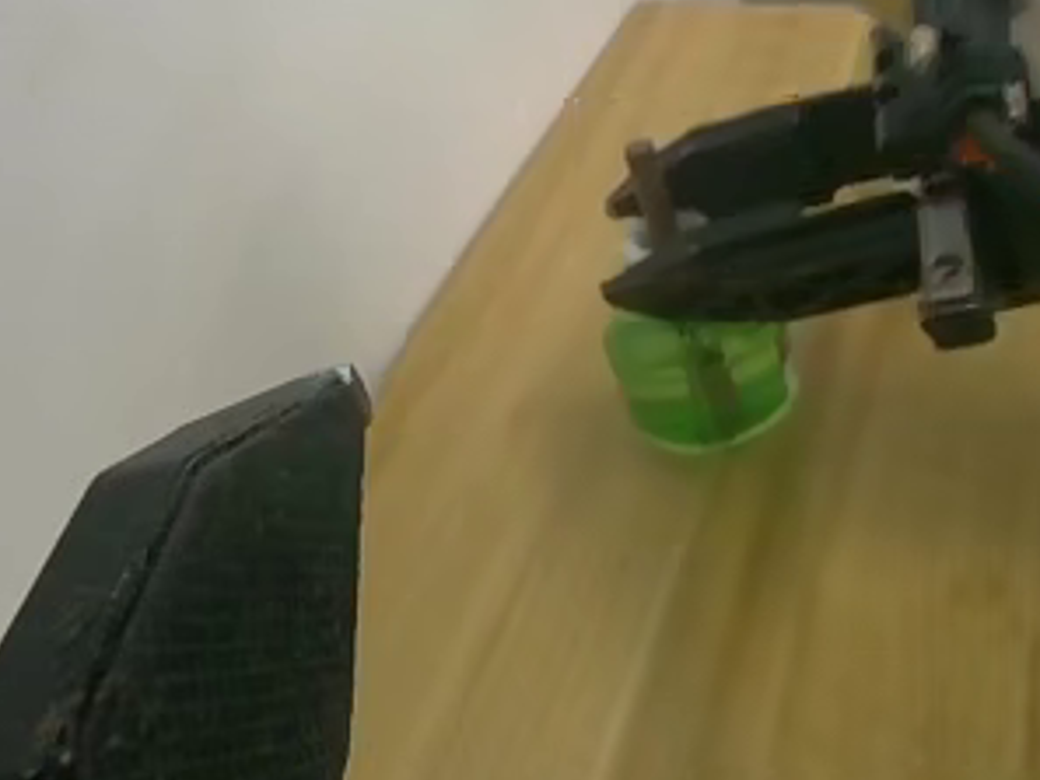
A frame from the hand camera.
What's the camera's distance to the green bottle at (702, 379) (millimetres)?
324 mm
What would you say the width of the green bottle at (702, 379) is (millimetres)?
43 mm
